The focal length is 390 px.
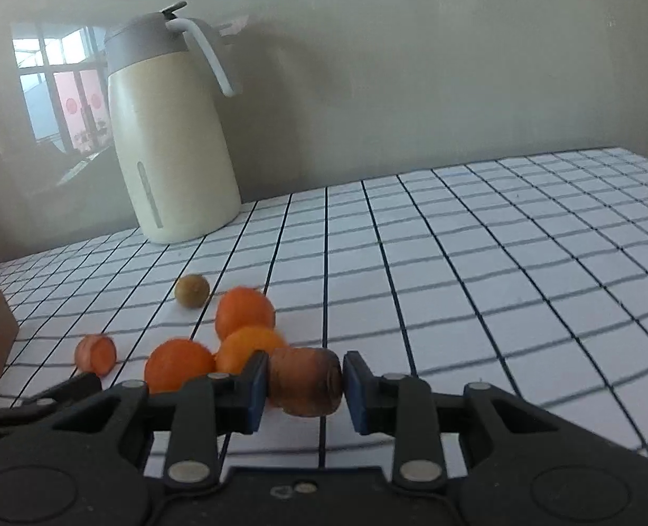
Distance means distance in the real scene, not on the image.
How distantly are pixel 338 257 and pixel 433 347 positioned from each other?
13.7 cm

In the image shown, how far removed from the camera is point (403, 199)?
416 mm

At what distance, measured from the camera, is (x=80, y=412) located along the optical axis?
7.0 cm

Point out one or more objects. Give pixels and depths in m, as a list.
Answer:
- brown-orange carrot chunk (306, 381): 0.124 m

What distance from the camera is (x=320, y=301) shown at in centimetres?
27.0

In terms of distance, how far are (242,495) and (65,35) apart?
2.197ft

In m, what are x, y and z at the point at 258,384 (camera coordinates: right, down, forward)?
(-0.019, 0.035, 0.109)

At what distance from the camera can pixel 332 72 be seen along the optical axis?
474 mm

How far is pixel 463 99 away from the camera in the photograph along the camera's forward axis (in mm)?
481

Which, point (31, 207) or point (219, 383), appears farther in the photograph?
point (31, 207)

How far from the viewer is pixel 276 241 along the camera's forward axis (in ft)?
1.250

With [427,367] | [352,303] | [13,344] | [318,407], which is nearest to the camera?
[318,407]

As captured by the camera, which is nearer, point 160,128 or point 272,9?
point 160,128

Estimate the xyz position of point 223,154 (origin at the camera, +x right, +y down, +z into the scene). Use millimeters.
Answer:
(-115, -125, 434)

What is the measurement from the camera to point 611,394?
14.1 cm

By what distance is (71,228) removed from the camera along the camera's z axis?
57.2cm

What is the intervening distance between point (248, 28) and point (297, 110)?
13.4 centimetres

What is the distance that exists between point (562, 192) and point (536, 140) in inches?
7.30
